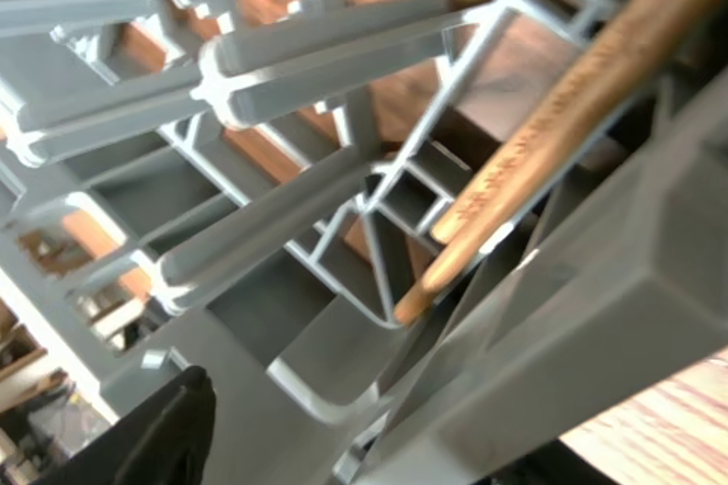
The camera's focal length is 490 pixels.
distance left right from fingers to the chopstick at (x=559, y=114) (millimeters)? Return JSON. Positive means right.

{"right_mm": 52}

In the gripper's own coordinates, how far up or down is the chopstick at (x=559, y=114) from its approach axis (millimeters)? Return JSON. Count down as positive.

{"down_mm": -45}

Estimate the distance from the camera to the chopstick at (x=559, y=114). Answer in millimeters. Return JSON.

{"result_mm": 111}

